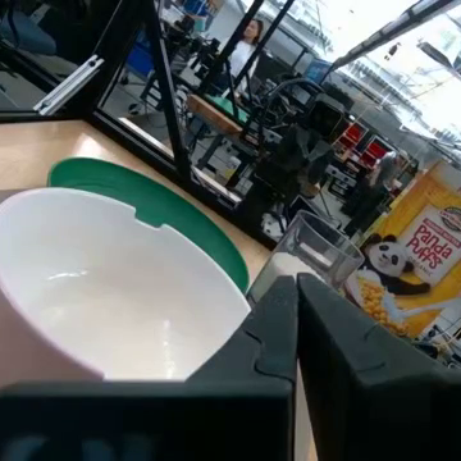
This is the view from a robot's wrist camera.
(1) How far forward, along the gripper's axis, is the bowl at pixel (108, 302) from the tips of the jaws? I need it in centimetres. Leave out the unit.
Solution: 18.9
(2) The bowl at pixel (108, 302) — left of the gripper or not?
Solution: yes
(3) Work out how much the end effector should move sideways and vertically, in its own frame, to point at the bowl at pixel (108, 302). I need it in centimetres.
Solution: 12.0 to the left, 11.3 down
